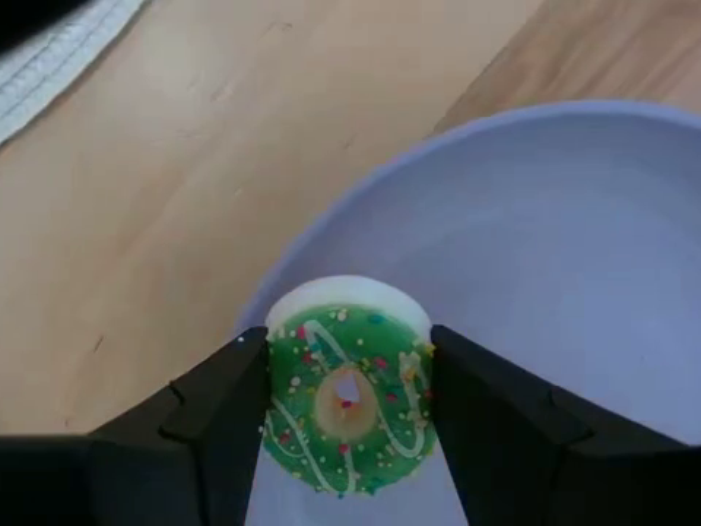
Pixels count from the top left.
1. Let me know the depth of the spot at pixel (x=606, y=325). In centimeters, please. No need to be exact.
16 centimeters.
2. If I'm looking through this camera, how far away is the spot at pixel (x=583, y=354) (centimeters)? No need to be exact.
16 centimeters.
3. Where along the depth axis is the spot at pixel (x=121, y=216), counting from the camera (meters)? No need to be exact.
0.13 meters.
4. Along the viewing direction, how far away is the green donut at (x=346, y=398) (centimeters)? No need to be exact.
9 centimeters.
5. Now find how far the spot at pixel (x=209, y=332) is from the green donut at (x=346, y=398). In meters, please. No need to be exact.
0.06 meters.
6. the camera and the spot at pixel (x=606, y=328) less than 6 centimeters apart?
No.
